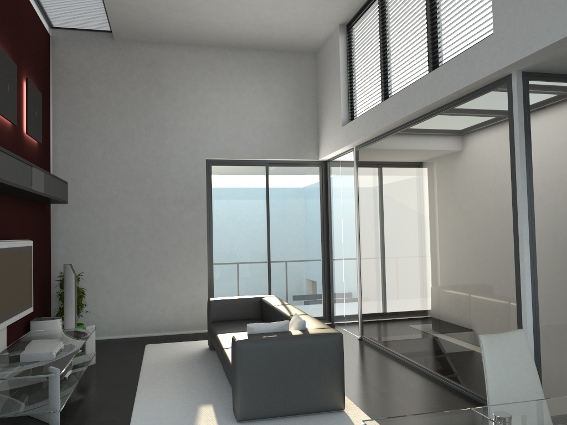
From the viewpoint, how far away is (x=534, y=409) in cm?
208

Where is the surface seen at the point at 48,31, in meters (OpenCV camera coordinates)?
(-3.43, -2.63, 7.16)

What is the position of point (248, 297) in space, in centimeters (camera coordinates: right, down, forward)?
(-46, 113, 646)

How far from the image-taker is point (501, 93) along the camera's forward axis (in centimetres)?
393

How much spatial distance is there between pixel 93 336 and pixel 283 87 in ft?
15.5

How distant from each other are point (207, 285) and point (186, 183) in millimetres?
1630

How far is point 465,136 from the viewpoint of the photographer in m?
4.40

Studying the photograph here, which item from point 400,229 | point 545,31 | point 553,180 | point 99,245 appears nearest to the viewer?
point 545,31

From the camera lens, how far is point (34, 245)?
625 cm

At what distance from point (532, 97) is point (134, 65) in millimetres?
5796

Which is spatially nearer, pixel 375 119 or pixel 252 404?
pixel 252 404

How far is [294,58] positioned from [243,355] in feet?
18.5

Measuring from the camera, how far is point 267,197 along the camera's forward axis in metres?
8.01

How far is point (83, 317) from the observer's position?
7190 millimetres

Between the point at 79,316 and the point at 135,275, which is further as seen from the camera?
the point at 135,275

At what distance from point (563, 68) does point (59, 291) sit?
22.2 ft

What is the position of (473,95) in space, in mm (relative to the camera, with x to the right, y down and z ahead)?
(1651, -1020, 4275)

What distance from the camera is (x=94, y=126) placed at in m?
7.35

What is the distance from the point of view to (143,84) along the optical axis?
7.54 m

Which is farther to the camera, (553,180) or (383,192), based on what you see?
(383,192)

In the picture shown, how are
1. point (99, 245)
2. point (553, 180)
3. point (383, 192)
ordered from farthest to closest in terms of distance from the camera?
point (99, 245)
point (383, 192)
point (553, 180)

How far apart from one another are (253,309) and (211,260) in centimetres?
159

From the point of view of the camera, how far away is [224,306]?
6.35 meters
